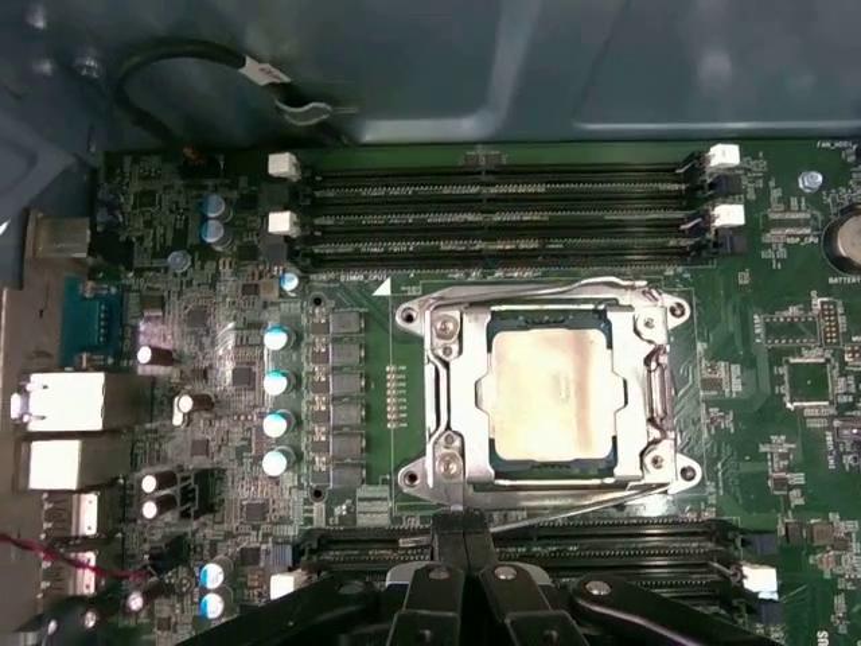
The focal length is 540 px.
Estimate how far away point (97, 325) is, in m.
0.180
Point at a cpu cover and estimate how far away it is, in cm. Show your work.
Position in the image: (454, 392)
Edge pixels: (425, 406), (669, 391)
Span in pixels = sqrt((669 - 425)**2 + (406 - 391)**2) = 244 px
Real span ~ 8.2 cm
Distance = focal length * real span / span in pixels = 540 * 8.2 / 244 = 18.1 cm
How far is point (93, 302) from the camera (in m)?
0.181
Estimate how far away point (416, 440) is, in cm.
18.2
